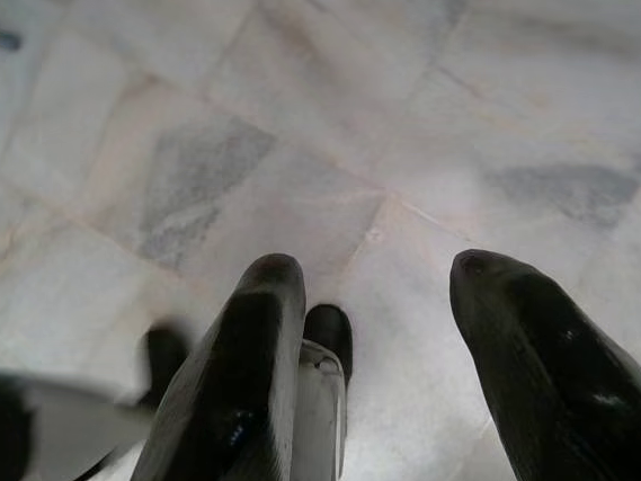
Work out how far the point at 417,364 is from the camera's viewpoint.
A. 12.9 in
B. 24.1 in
B
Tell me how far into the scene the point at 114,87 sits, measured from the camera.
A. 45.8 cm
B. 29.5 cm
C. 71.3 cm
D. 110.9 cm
C
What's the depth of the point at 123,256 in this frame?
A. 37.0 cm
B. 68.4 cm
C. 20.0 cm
B
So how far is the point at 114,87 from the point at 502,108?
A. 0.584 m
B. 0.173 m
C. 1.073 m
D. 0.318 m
A
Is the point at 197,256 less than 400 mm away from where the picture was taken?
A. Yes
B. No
B
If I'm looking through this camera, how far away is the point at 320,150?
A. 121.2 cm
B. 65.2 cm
B
